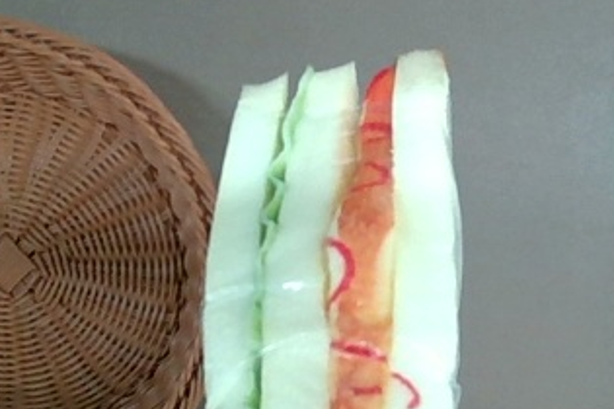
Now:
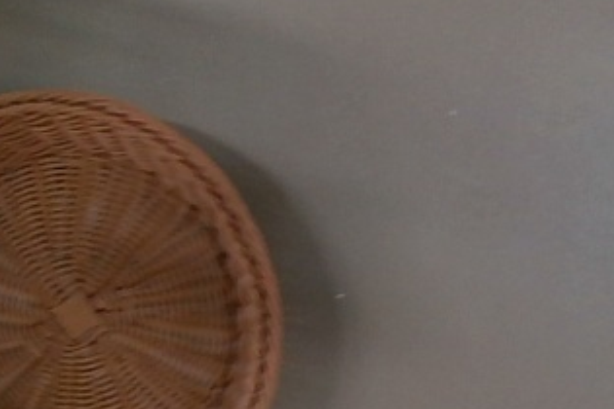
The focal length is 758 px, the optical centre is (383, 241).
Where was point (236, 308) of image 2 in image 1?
[175, 223]
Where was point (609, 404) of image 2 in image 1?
[576, 244]
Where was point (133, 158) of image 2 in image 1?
[34, 85]
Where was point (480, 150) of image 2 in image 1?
[395, 10]
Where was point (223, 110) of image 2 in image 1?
[120, 20]
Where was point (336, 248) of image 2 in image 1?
hidden
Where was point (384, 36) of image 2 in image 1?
out of view
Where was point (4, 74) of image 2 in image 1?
out of view
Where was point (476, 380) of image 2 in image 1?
hidden
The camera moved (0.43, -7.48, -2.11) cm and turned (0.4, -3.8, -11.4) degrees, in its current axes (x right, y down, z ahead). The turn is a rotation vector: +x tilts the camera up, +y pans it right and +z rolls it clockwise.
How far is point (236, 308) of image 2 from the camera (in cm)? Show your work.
Match in image 1: (175, 223)
Lens distortion: small
With the camera's turn undone = (175, 223) rotated by (-0.4, 3.8, 11.4) degrees = (235, 193)
Disparity in y = 193 - 308 = -115 px
Pixels from centre = 193 - 241 = -48 px
Depth = (focal length · move down - pixels from centre · move ahead) / disparity = (758 · (-7.48) - (-48) · (-2.11)) / (-115) = (-5669.84 - 101.28) / (-115) = -5771.12 / (-115) = 50.2 cm
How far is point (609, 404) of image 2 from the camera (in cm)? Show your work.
Match in image 1: (576, 244)
Lens distortion: small
With the camera's turn undone = (576, 244) rotated by (-0.4, 3.8, 11.4) degrees = (625, 293)
Disparity in y = 293 - 404 = -111 px
Pixels from centre = 293 - 241 = 52 px
Depth = (focal length · move down - pixels from centre · move ahead) / disparity = (758 · (-7.48) - 52 · (-2.11)) / (-111) = (-5669.84 - (-109.72)) / (-111) = -5560.12 / (-111) = 50.1 cm
